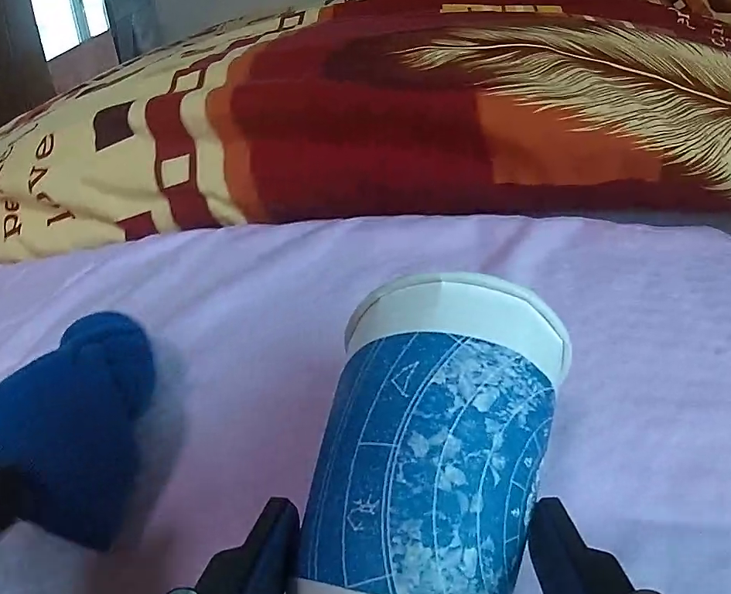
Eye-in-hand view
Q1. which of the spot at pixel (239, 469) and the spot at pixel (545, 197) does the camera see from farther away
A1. spot at pixel (545, 197)

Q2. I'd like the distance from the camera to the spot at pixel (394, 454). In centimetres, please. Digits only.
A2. 9.2

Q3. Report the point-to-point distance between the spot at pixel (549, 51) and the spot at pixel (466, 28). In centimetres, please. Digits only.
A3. 7.4

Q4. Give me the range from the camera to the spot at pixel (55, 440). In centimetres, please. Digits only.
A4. 13.2

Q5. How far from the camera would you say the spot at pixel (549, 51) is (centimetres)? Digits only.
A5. 28.0

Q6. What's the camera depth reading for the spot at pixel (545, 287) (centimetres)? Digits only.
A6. 21.3

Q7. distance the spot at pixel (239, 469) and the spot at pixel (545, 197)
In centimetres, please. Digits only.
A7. 22.4

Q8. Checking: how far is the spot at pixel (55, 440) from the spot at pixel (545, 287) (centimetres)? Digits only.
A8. 21.4

